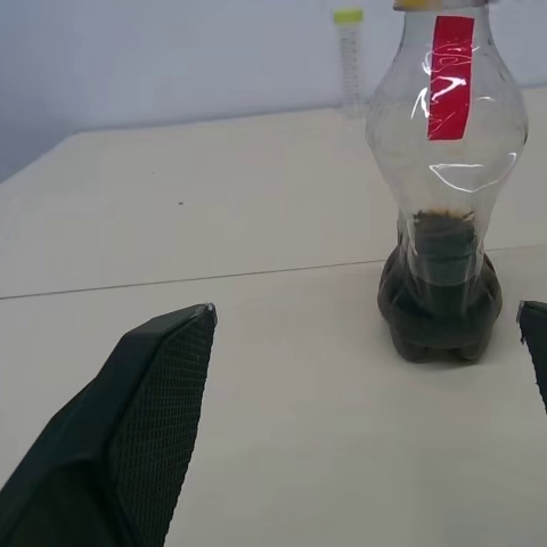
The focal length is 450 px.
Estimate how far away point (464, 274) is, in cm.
17.3
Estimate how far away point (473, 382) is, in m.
0.184
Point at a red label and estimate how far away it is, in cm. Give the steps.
Location: (450, 80)
Opposite edges: (431, 77), (470, 79)
Size in the image = sqrt((470 - 431)^2 + (79 - 77)^2) = 39 px
Physical size: about 1.2 cm
Depth = focal length * physical size / size in the image = 450 * 1.2 / 39 = 13.8 cm
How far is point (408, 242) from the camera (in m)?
0.175
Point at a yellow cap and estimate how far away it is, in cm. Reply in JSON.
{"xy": [344, 16], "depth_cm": 49.6}
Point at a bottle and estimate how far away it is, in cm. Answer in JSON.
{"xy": [448, 119], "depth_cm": 13.9}
